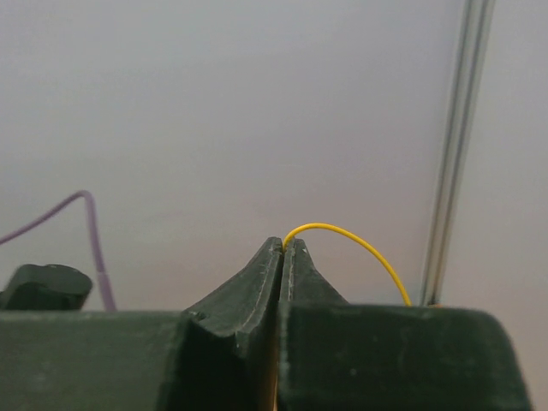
### Depth to the point at x=334, y=53, please.
A. 12.3 centimeters
B. 20.2 centimeters
C. 54.8 centimeters
D. 33.3 centimeters
C. 54.8 centimeters

### depth from camera for the point at x=173, y=137
A. 57.5 centimeters
B. 209.0 centimeters
C. 109.6 centimeters
A. 57.5 centimeters

### What's the camera's distance to the point at x=457, y=153?
A. 30.6 centimeters
B. 63.6 centimeters
C. 132.2 centimeters
B. 63.6 centimeters

### Estimate depth: the point at x=430, y=32.
A. 55.1 centimeters
B. 99.2 centimeters
A. 55.1 centimeters

### For the log: distance between the point at x=173, y=137 and the point at x=334, y=53?
A. 27.7 centimeters
B. 41.2 centimeters
A. 27.7 centimeters

### Find the distance between the point at x=284, y=64 and the camera.
A. 54.6 centimeters
B. 113.9 centimeters
C. 237.6 centimeters
D. 26.2 centimeters
A. 54.6 centimeters

### Say the depth of the point at x=395, y=221.
A. 123.1 centimeters
B. 70.9 centimeters
C. 23.5 centimeters
D. 40.8 centimeters
B. 70.9 centimeters

